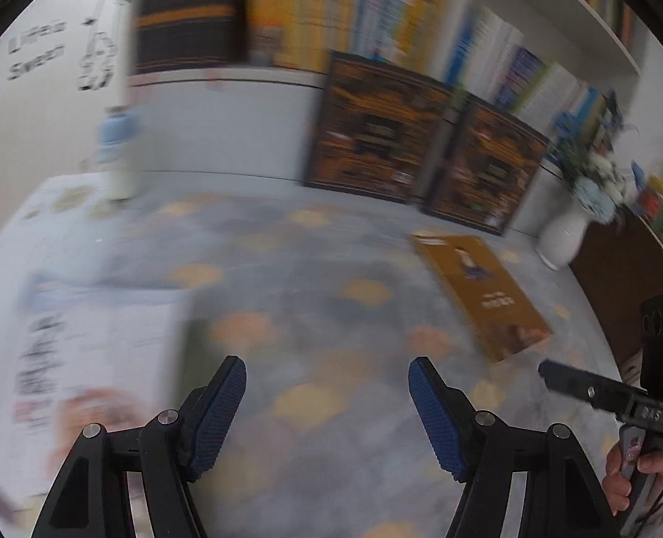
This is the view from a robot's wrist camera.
the patterned tablecloth near column 309, row 274 further from lens than the white vase near column 561, row 239
Answer: no
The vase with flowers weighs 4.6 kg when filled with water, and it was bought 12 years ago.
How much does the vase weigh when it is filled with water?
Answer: The vase weighs 4.6 kg when filled with water.
Work out how far the brown book near column 481, row 297 is from the camera's viewpoint. (Unit: mm)
Answer: 356 mm
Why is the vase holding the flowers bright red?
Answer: It's actually white.
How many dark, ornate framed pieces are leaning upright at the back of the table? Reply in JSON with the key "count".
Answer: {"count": 2}
How far does the camera sit from the spot at pixel column 272, row 352, in mm?
Answer: 246 mm
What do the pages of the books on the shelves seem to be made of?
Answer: Paper
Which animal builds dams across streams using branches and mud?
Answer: Beavers build dams across streams using branches and mud.
